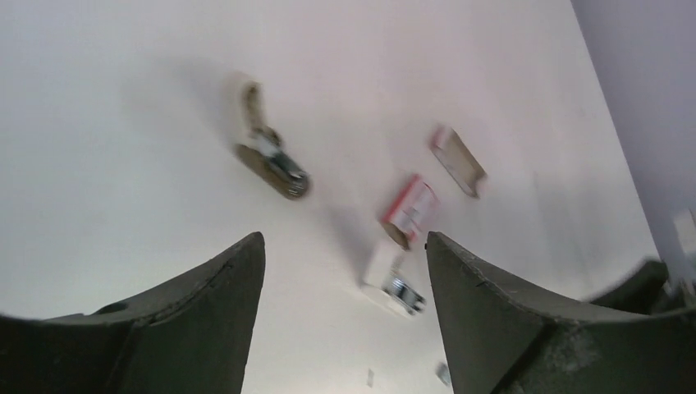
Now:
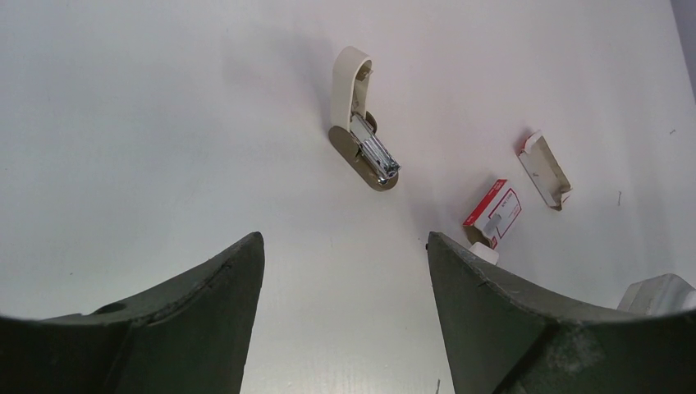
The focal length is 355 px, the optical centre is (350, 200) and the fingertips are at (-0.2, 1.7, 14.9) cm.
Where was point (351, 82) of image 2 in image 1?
[239, 104]
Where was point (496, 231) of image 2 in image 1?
[412, 225]
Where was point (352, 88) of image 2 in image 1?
[242, 109]
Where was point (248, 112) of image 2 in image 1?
[149, 138]
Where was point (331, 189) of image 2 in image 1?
[244, 203]
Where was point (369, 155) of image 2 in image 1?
[278, 168]
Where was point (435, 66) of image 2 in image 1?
[341, 76]
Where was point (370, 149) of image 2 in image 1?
[278, 162]
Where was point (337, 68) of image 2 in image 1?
[227, 92]
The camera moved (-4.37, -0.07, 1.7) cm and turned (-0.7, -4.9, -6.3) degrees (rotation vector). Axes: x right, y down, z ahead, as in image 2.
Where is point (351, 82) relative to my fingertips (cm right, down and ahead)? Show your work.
In image 1: (239, 104)
Lens distortion: small
With the camera's turn undone = (239, 104) rotated by (0.7, 4.9, 6.3) degrees = (282, 92)
Disparity in x = 282 − 351 = -69 px
Pixels from centre = 282 − 350 = -68 px
Depth = (focal length × move right − pixels from centre × move ahead) ÷ disparity = (355 × (-4.37) − (-68) × 1.7) ÷ (-69) = (-1551.35 − (-115.6)) ÷ (-69) = -1435.75 ÷ (-69) = 20.8 cm
Right of the camera = (x − centre x) × depth ÷ focal length = (351 − 350) × 20.8 ÷ 355 = 0.1 cm
Down from the camera = (y − centre y) × depth ÷ focal length = (82 − 200) × 20.8 ÷ 355 = -6.9 cm
Offset = (right, down, depth) − fingertips = (0.1, -6.9, 20.8) − (-0.2, 1.7, 14.9) = (0.3, -8.6, 5.9) cm
Between the fingers? no
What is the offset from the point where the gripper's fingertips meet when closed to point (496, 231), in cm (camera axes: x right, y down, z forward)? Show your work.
In image 1: (412, 225)
Lens distortion: small
With the camera's turn undone = (412, 225) rotated by (0.7, 4.9, 6.3) degrees = (441, 230)
Disparity in x = 441 − 496 = -55 px
Pixels from centre = 441 − 350 = 91 px
Depth = (focal length × move right − pixels from centre × move ahead) ÷ disparity = (355 × (-4.37) − 91 × 1.7) ÷ (-55) = (-1551.35 − 154.7) ÷ (-55) = -1706.05 ÷ (-55) = 31.0 cm
Right of the camera = (x − centre x) × depth ÷ focal length = (496 − 350) × 31.0 ÷ 355 = 12.7 cm
Down from the camera = (y − centre y) × depth ÷ focal length = (231 − 200) × 31.0 ÷ 355 = 2.7 cm
Offset = (right, down, depth) − fingertips = (12.7, 2.7, 31.0) − (-0.2, 1.7, 14.9) = (12.9, 1.0, 16.1) cm
Between the fingers? no
